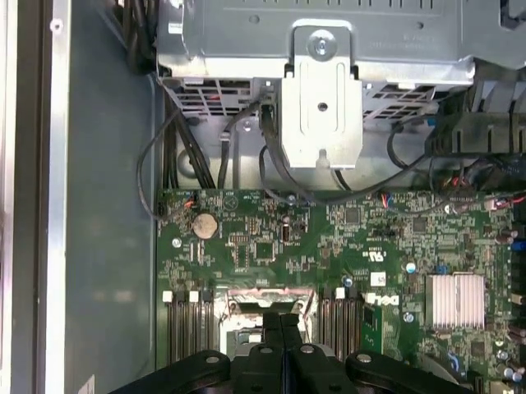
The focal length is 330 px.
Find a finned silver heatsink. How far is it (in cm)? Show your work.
Location: (454, 295)
Edges: (426, 301), (483, 301)
Apparent size = 483 - 426 = 57 px
Physical size ≈ 4.7 cm
Depth = focal length × physical size / apparent size = 330 × 4.7 / 57 = 27.2 cm
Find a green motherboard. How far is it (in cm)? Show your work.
Location: (406, 287)
Edges: (157, 279), (509, 298)
Apparent size = √((509 - 157)² + (298 - 279)²) = 353 px
Physical size ≈ 30.1 cm
Depth = focal length × physical size / apparent size = 330 × 30.1 / 353 = 28.1 cm
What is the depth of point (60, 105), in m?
0.120
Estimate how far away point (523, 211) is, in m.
0.272
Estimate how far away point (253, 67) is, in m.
0.193
